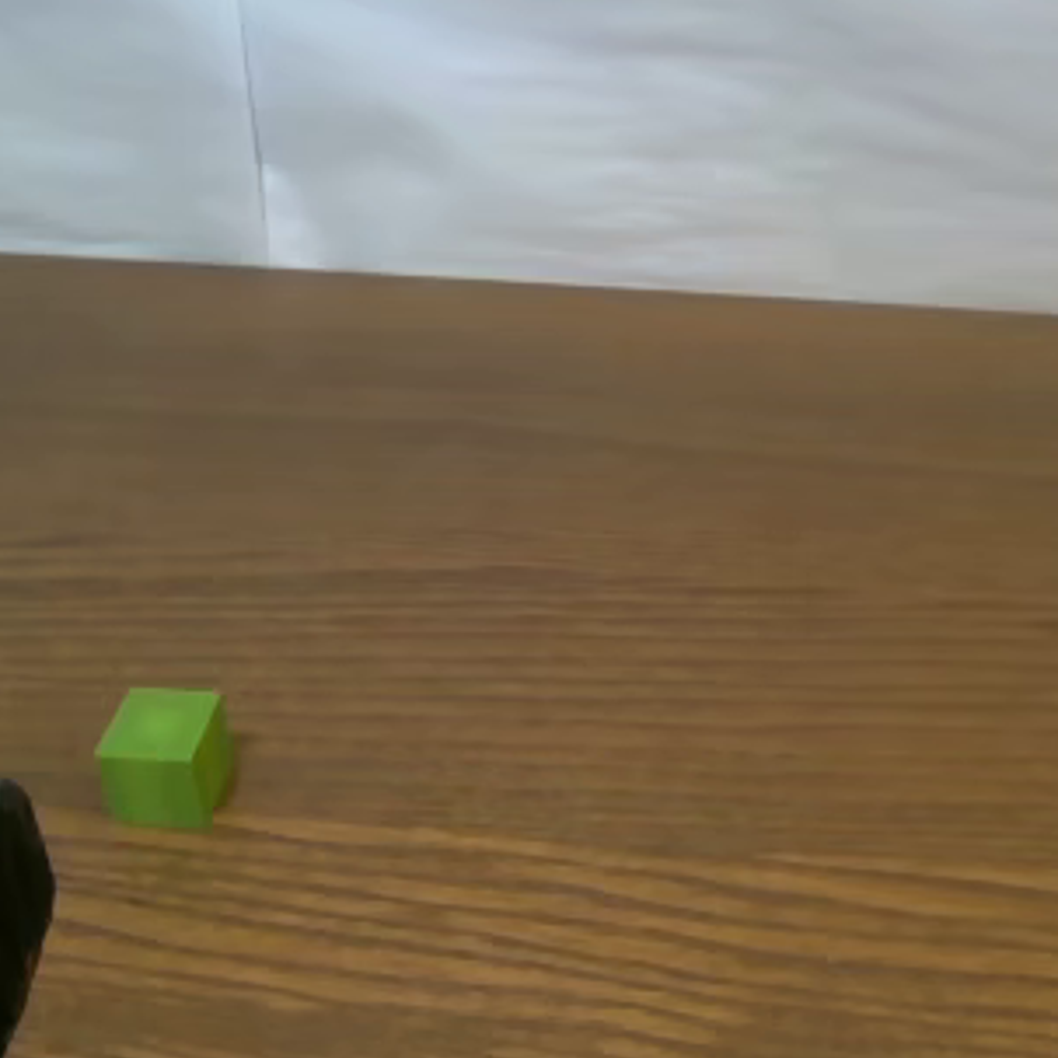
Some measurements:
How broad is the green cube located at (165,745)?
It's about 1.4 in across.
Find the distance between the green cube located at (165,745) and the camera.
Approximately 12.0 in.
